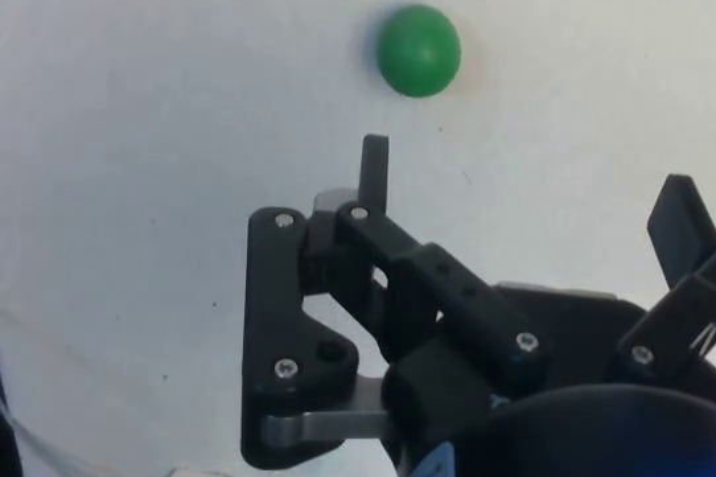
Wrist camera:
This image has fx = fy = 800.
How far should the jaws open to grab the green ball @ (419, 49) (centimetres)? Roughly 4 centimetres.
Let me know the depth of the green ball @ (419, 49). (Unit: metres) Roughly 0.38 metres.
